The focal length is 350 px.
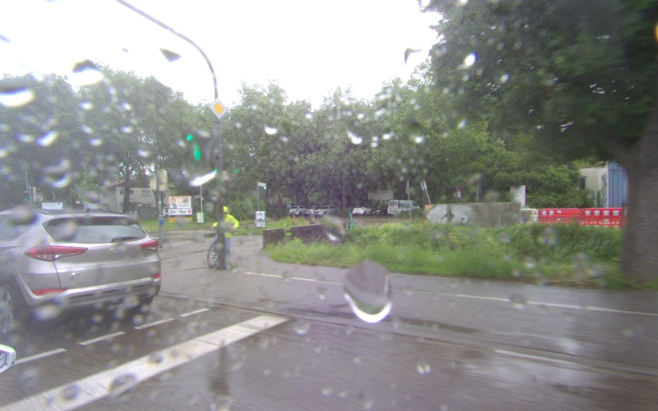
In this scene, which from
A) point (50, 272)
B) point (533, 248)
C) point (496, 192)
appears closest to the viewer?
point (50, 272)

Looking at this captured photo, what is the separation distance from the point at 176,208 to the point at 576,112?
32.1m

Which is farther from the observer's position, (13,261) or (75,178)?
(75,178)

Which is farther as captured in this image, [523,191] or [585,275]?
[523,191]

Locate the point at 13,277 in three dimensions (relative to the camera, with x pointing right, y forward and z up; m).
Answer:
(-3.87, 4.24, -0.85)

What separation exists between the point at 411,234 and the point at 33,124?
3550 centimetres

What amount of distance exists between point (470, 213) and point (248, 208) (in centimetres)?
2702

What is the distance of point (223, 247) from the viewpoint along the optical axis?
29.8 feet

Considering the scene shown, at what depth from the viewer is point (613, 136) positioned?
6.47 m

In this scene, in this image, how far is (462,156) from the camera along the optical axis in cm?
3471

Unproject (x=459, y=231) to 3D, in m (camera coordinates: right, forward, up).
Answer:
(5.30, 14.28, -1.02)

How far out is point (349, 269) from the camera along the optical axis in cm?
864

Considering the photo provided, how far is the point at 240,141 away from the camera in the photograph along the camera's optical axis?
196ft

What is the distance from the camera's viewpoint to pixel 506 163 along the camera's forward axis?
3018cm

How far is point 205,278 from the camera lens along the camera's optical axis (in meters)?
8.24

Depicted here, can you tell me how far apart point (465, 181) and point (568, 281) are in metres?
27.6

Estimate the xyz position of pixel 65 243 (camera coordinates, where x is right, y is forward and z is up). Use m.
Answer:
(-3.21, 4.23, -0.44)

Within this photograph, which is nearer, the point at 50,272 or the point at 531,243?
the point at 50,272

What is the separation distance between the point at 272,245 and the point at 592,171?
3046 cm

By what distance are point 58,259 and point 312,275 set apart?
4.97 metres

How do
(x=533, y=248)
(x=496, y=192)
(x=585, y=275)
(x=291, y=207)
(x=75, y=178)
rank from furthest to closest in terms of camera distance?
1. (x=291, y=207)
2. (x=75, y=178)
3. (x=496, y=192)
4. (x=533, y=248)
5. (x=585, y=275)

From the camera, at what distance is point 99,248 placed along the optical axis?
443 cm

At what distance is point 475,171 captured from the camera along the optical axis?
3158 cm
